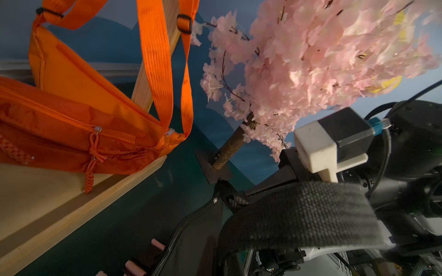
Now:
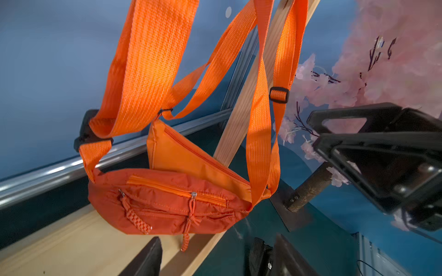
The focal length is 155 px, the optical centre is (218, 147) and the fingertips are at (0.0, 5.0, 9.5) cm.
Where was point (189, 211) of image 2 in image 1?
[90, 146]
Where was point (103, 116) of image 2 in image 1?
out of view
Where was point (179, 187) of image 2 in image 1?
[77, 118]
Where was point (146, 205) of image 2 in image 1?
[24, 130]
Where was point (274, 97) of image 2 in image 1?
[180, 26]
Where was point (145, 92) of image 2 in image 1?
out of view
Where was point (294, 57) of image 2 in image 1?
out of view
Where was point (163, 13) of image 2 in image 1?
out of view
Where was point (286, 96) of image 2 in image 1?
[189, 25]
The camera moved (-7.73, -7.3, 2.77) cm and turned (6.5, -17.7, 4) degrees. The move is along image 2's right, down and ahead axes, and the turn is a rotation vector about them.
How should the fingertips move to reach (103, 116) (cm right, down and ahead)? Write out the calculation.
Match in image 1: out of view, so can't triangulate
Depth ≈ 16.8 cm
Right of the camera ≈ -12.5 cm
Down from the camera ≈ -3.1 cm
Offset = (right, down, depth) − fingertips = (-12.5, -3.1, 16.8) − (0.0, 5.0, 9.5) = (-12.5, -8.1, 7.3) cm
Would the fingertips close on that exact spot? no
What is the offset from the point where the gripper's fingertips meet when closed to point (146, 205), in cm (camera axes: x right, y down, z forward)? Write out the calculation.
Match in image 1: (24, 130)
Lens distortion: small, but non-square pixels can throw off triangulation
Depth ≈ 26.5 cm
Right of the camera ≈ -12.3 cm
Down from the camera ≈ 9.3 cm
Offset = (right, down, depth) − fingertips = (-12.3, 9.3, 26.5) − (0.0, 5.0, 9.5) = (-12.3, 4.3, 17.0) cm
Would the fingertips close on that exact spot? no
